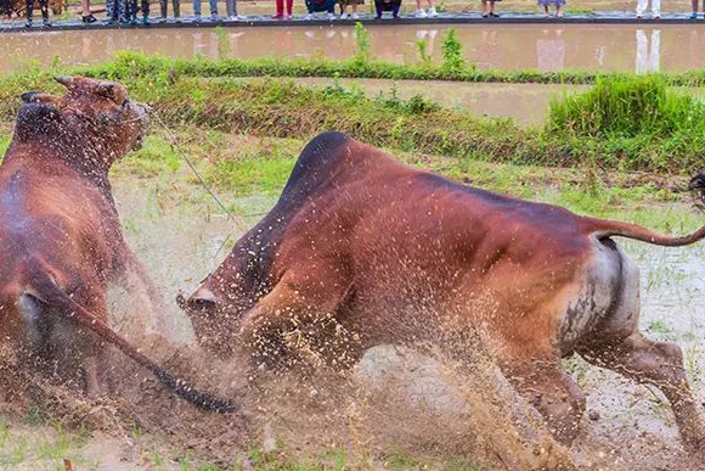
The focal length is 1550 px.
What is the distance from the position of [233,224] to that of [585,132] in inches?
130

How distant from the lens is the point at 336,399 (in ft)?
20.5

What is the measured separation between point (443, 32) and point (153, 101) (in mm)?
7776

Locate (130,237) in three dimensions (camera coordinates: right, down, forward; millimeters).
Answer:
(-1259, 14, 8791)

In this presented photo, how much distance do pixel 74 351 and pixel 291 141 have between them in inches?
236

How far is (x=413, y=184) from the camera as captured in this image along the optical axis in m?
5.99

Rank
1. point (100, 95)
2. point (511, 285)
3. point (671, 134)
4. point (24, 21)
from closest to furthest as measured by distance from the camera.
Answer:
point (511, 285), point (100, 95), point (671, 134), point (24, 21)

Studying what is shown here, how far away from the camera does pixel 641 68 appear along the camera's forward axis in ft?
51.8

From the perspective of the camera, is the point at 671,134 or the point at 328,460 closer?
the point at 328,460

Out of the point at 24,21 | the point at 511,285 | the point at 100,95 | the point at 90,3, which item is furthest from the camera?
the point at 90,3

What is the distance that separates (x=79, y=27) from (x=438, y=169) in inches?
464

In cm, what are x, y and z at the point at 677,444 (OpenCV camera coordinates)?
(123, 79, 592)

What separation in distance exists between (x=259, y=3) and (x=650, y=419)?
2098 cm

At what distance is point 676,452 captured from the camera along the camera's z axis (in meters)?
5.82

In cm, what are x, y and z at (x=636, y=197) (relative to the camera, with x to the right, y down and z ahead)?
(180, -24, 987)

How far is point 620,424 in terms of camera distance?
243 inches

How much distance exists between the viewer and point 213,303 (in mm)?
6307

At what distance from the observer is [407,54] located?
1769 centimetres

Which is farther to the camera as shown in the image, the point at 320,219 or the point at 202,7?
the point at 202,7

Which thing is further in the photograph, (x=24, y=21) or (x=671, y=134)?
(x=24, y=21)

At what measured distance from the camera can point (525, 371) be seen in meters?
5.42

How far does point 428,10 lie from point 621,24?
2.99m

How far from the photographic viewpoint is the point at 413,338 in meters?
5.97
